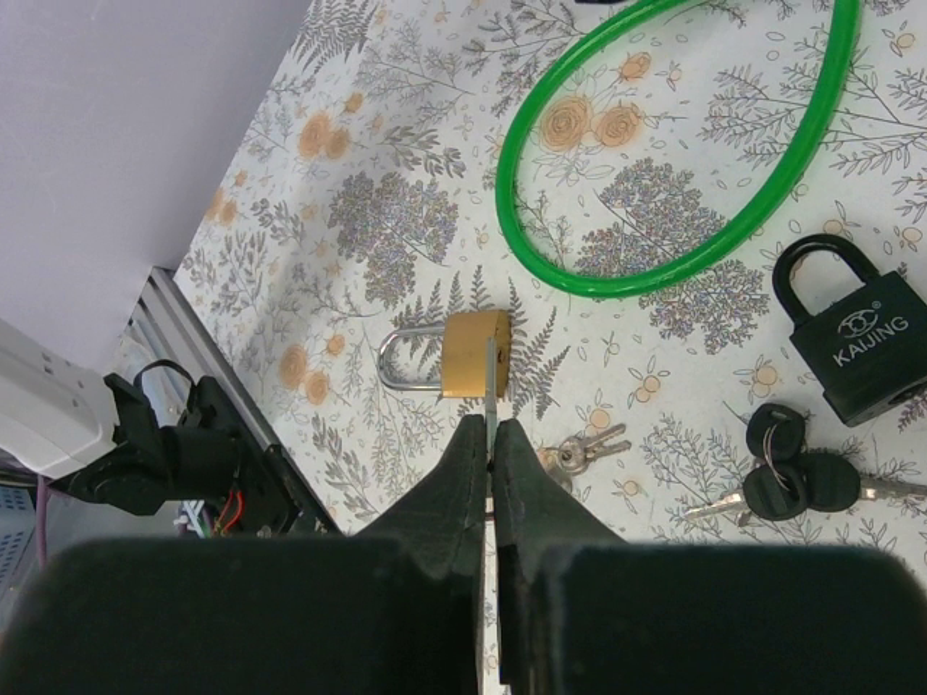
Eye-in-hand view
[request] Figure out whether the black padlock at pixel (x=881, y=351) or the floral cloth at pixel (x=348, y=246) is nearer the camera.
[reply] I'd say the black padlock.
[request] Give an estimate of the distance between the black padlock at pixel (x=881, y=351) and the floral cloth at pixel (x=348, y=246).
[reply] I'd say 39.9 centimetres.
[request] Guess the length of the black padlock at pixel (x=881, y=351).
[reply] I'd guess 8.8 centimetres.
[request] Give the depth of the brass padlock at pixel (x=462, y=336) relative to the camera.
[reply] I'd say 41.3 centimetres.
